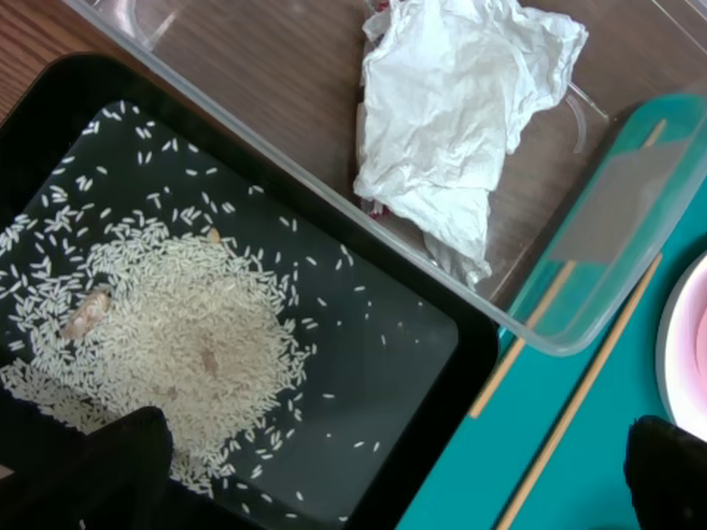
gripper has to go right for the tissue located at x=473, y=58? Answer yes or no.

yes

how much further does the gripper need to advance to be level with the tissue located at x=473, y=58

about 0.210 metres

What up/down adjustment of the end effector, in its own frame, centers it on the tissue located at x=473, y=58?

0.060 metres up

